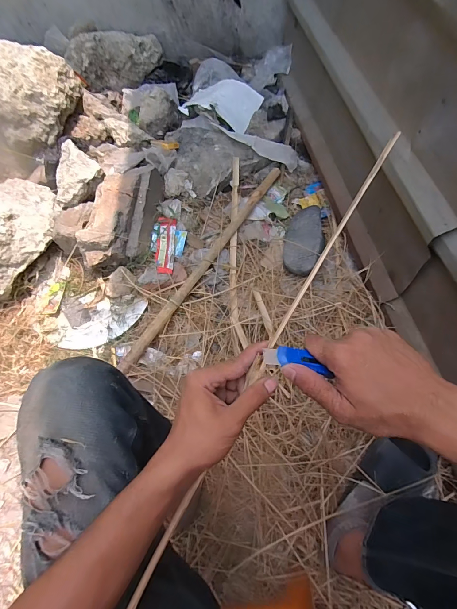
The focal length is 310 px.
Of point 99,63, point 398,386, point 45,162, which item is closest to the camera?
point 398,386

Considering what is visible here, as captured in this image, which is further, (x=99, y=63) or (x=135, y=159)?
(x=99, y=63)

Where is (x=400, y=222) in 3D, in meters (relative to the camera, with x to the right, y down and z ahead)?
(0.399, -0.190, 0.725)

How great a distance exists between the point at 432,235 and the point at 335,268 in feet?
1.132

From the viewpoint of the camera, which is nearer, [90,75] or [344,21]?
[344,21]

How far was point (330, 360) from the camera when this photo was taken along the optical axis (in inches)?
11.36

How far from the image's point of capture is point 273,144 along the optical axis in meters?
1.081

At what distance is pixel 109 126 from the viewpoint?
111.3 centimetres

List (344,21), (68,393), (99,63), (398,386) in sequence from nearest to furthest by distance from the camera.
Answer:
(398,386) → (68,393) → (344,21) → (99,63)

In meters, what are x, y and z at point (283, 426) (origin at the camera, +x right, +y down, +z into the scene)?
(0.127, 0.283, 0.728)

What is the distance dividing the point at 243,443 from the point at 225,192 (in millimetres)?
790

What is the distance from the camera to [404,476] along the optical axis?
623mm

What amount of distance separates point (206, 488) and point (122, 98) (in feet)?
4.509

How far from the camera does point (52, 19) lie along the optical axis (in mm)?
1111

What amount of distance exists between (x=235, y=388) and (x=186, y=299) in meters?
0.576

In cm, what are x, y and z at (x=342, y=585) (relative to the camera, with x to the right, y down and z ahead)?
(22.5, 55.3, 61.7)

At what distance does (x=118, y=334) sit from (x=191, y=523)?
1.647 ft

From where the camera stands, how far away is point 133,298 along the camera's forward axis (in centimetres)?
92.6

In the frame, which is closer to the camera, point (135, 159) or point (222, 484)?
point (222, 484)

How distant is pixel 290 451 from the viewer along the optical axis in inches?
27.73

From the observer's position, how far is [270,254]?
0.972m

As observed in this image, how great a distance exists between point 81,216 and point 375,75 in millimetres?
843

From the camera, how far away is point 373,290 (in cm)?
81.6
